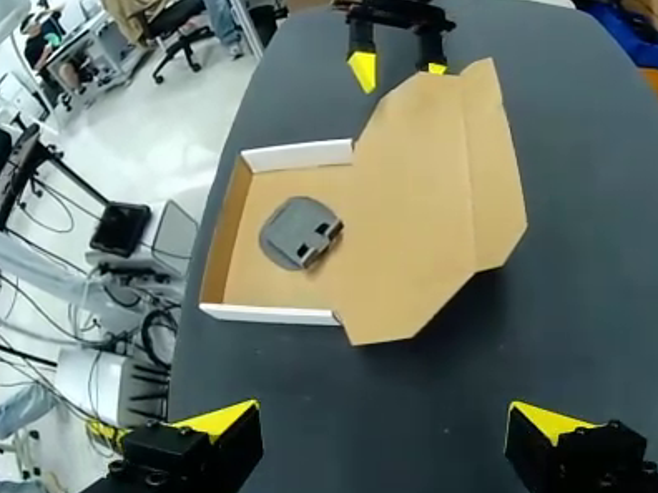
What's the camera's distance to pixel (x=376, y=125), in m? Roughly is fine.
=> 0.35 metres
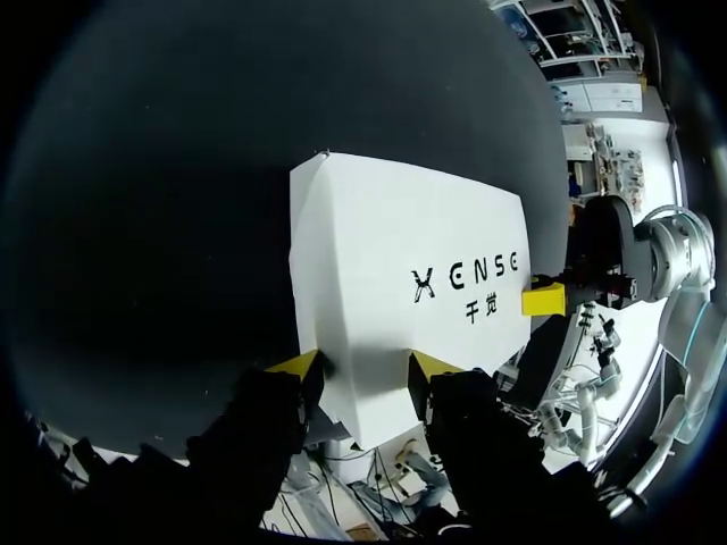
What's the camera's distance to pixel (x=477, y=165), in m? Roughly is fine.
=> 0.21 metres
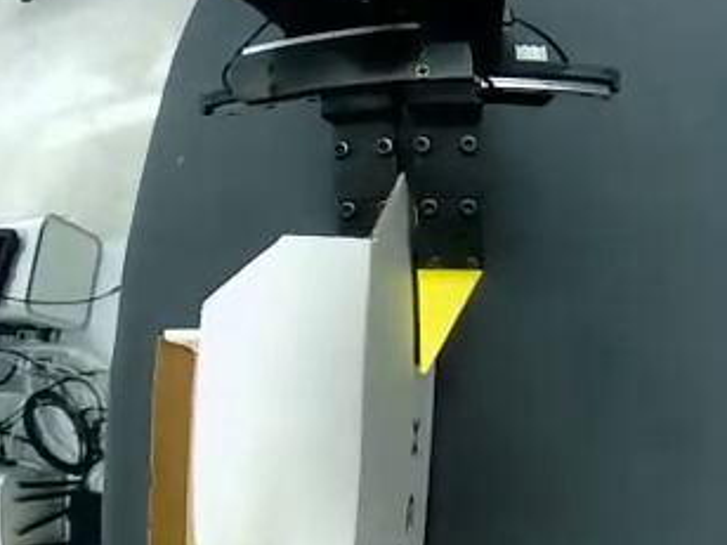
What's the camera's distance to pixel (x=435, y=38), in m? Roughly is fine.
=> 0.14 metres
